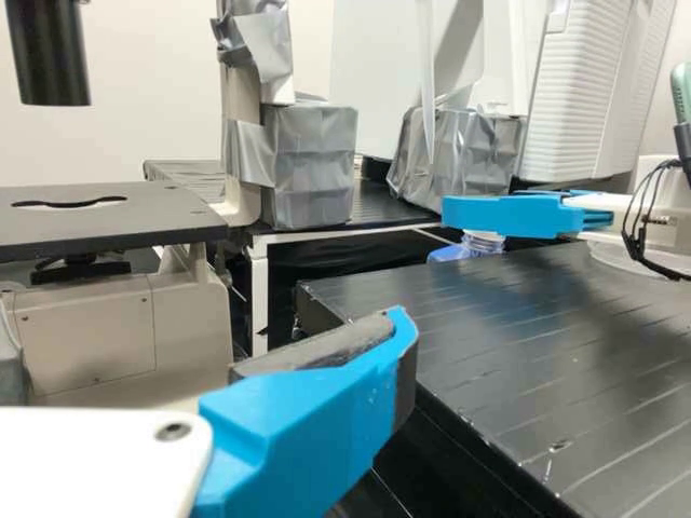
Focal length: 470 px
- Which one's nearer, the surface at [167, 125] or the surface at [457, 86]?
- It looks like the surface at [457, 86] is nearer.
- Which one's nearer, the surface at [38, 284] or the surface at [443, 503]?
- It looks like the surface at [443, 503] is nearer.
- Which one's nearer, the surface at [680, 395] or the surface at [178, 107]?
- It looks like the surface at [680, 395] is nearer.
